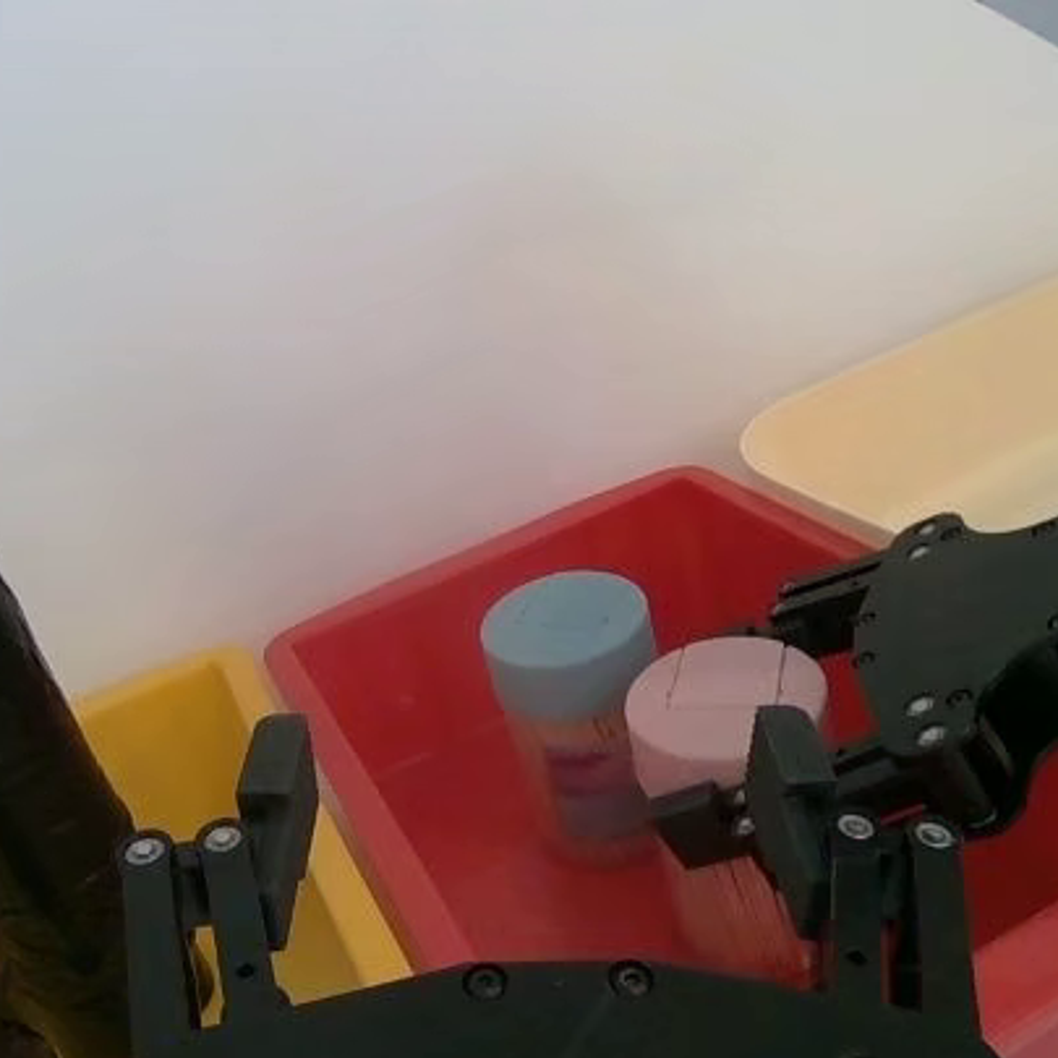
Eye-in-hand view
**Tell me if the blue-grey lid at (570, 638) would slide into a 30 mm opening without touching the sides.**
No.

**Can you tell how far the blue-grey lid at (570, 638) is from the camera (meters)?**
That's 0.30 m.

